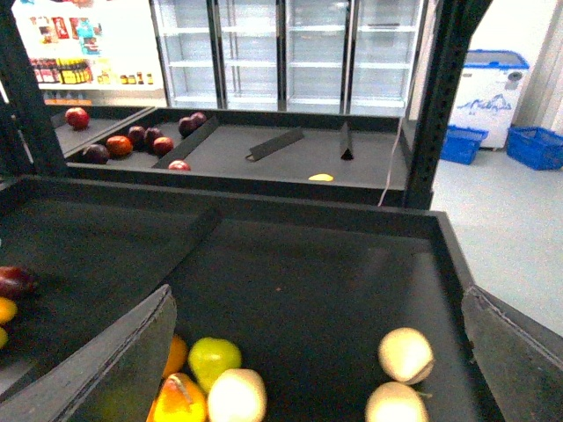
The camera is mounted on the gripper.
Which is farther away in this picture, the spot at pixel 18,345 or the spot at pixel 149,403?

spot at pixel 18,345

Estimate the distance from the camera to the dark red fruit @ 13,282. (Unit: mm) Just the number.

651

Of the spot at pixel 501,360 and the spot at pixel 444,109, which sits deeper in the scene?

spot at pixel 444,109

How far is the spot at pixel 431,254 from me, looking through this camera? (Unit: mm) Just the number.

798

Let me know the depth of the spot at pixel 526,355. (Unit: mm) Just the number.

76

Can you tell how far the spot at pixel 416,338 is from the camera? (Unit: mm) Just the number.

514

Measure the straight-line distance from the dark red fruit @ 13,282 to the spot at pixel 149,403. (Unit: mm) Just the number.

740

